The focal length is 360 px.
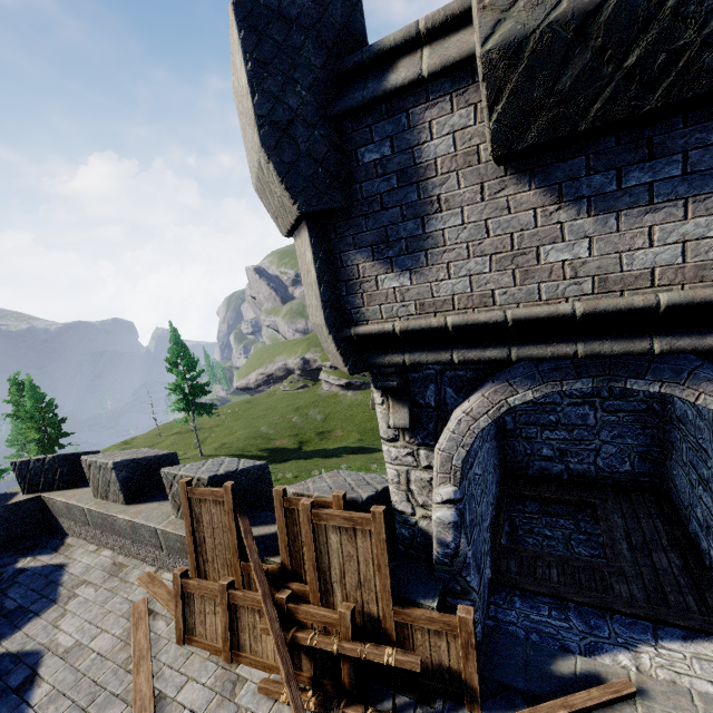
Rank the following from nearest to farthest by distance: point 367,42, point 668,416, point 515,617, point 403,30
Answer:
point 403,30, point 367,42, point 515,617, point 668,416

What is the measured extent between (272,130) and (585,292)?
308 centimetres

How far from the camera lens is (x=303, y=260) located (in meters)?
4.22

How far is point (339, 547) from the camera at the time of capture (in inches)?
181

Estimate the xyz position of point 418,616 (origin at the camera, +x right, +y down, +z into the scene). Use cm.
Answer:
(73, 306, 420)

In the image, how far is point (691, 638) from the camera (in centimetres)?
440

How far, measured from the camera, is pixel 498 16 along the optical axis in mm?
2293

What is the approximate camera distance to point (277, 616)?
4.73m

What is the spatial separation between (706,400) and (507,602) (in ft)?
13.4

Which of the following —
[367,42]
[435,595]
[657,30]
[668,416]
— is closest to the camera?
[657,30]

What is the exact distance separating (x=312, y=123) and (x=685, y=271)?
3.32m

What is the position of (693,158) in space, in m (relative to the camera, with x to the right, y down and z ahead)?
(2.30, -1.35, 2.43)

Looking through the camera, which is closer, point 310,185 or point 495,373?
point 310,185

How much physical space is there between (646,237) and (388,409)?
295cm

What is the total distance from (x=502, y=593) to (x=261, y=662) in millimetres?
3624

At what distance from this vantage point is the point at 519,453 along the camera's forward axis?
802cm

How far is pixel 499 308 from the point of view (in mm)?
3230

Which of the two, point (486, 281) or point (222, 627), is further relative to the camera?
point (222, 627)

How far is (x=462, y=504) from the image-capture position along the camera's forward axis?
4.24 metres

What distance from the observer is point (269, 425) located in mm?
49844

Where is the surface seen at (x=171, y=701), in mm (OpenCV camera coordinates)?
(-2449, 4553, 4707)

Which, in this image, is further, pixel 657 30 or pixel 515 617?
pixel 515 617

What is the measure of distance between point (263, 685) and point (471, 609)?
9.39 feet
